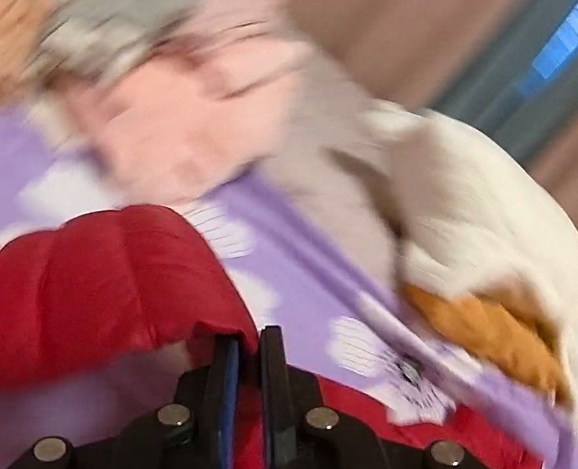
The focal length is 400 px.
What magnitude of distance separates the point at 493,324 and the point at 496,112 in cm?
62.5

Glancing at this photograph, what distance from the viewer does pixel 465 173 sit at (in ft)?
1.517

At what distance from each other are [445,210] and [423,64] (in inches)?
22.41

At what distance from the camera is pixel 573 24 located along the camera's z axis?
2.281ft

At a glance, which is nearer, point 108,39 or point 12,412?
point 12,412

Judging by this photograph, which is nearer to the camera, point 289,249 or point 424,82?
point 289,249

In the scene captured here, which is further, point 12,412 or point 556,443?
point 556,443

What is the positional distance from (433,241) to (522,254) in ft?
0.411

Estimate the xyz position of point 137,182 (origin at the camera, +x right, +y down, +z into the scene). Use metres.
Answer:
(-0.144, -0.050, 0.365)

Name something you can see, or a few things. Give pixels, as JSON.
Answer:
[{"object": "outstretched sleeve", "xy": [74, 292]}]

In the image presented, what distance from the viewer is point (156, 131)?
37.3 cm

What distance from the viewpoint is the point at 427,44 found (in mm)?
857

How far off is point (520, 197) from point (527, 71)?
52.0 centimetres

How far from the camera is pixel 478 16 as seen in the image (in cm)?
78.4

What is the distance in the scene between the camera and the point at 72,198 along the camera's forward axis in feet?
1.117

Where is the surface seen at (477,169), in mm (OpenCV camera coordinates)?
(237, -81, 465)

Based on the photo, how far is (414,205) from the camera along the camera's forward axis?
51.2 cm

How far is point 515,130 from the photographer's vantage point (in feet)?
2.828
